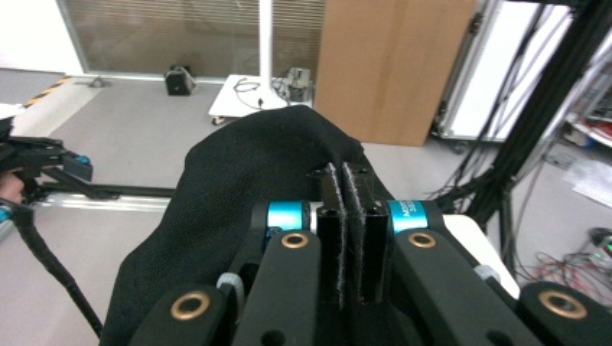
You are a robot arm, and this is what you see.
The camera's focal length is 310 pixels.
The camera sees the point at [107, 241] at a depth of 4 feet.
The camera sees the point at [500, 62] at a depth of 5 feet.
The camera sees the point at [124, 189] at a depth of 5 feet.
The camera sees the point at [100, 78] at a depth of 8 feet.
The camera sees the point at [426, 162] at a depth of 6 feet.
